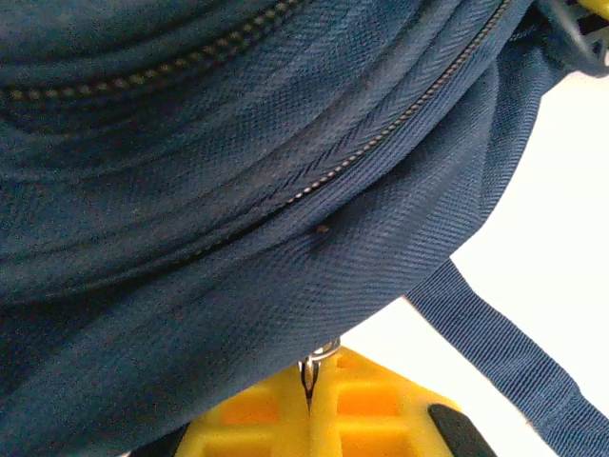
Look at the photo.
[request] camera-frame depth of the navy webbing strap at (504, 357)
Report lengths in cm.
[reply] Roughly 14.2 centimetres from the viewpoint.
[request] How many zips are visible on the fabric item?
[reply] Two zips are visible on the fabric item.
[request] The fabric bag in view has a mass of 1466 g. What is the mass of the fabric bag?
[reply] The mass of the fabric bag is 1466 g.
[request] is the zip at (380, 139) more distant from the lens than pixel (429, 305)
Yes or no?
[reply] no
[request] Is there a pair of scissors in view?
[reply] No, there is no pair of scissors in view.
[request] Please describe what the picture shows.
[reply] The picture shows a close view of a navy fabric bag with zips and a dangling strap against a white surface, with yellow gripper parts at the lower edge.
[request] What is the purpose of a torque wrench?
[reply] A torque wrench is used to tighten a fastener to a specified torque.
